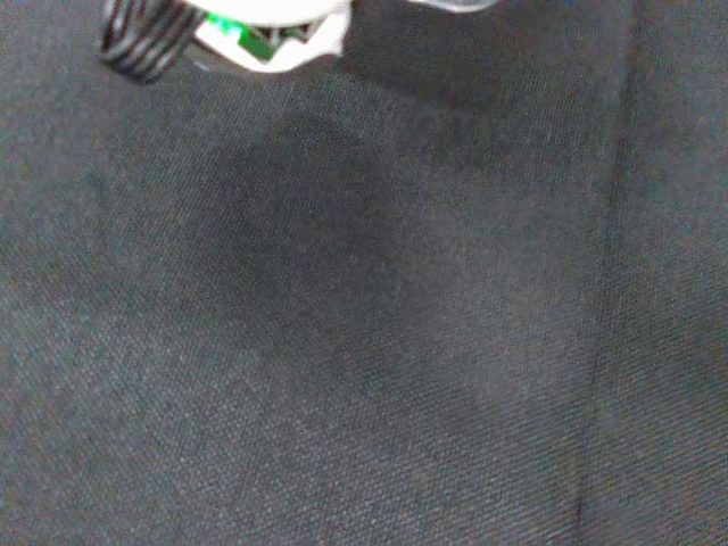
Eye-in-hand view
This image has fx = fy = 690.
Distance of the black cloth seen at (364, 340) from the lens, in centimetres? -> 11.6 cm from the camera.
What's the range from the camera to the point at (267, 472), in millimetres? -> It's about 105 mm away.
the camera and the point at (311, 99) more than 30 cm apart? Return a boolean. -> false
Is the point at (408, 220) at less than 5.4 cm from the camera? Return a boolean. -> false
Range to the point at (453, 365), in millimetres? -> 115 mm or so.
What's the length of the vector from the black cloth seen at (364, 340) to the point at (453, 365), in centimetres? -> About 1.5 cm.
